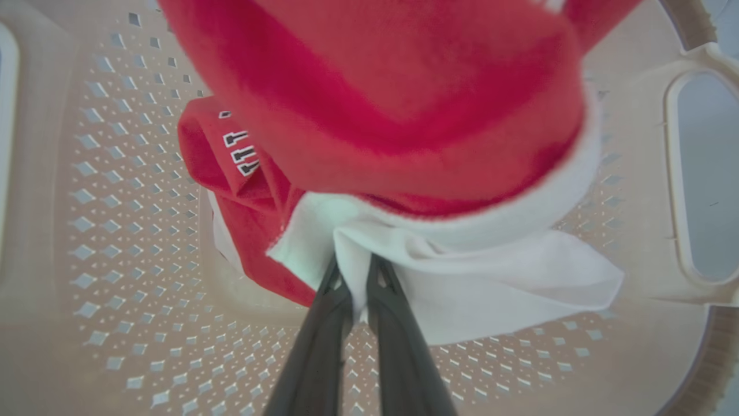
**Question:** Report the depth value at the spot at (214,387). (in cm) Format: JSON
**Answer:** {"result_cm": 12.4}

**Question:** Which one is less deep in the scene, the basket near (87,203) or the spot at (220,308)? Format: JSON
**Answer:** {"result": "basket near (87,203)"}

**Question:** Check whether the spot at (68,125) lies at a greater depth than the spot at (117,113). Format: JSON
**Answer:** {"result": false}

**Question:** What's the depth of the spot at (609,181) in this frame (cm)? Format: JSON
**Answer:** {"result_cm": 13.8}

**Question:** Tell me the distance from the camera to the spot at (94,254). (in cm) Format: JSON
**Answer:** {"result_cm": 13.6}

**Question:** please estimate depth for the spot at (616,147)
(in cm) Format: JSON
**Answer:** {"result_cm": 13.5}

